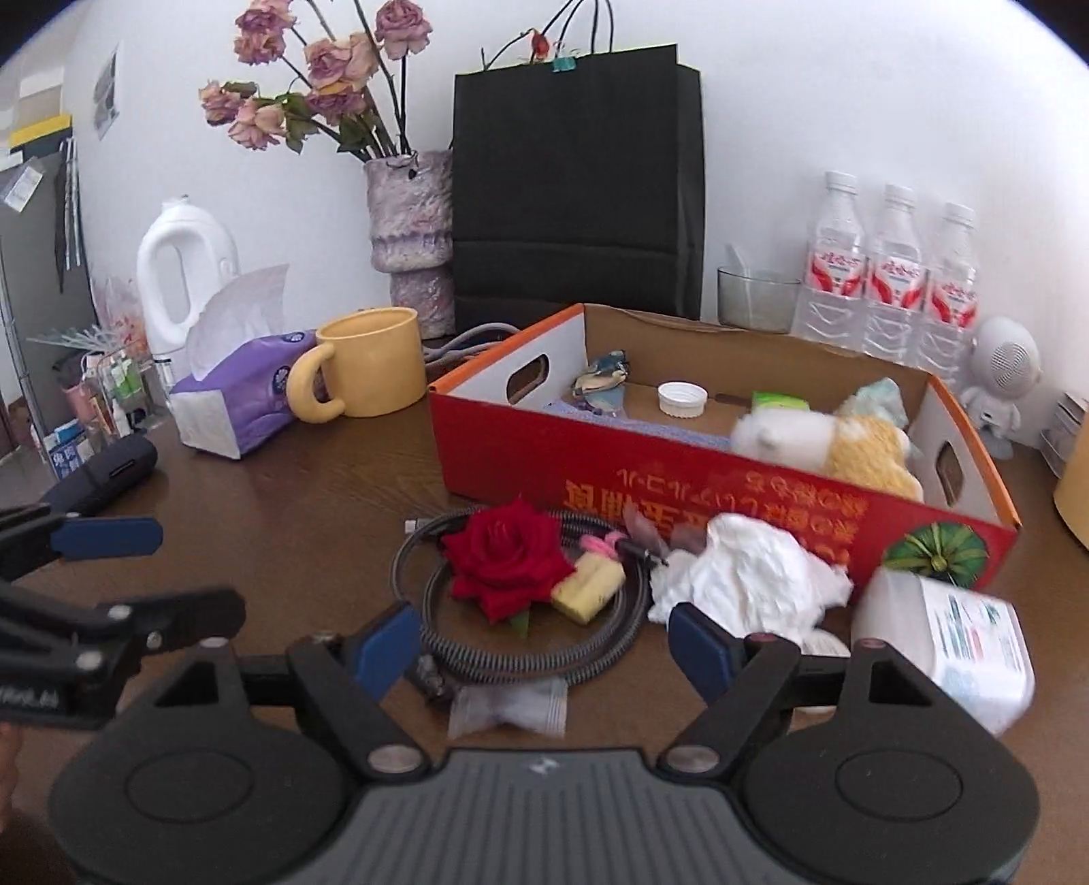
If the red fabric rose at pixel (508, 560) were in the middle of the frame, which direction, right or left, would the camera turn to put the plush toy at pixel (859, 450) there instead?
right
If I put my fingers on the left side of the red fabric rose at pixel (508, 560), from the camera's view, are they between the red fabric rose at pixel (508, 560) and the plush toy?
no
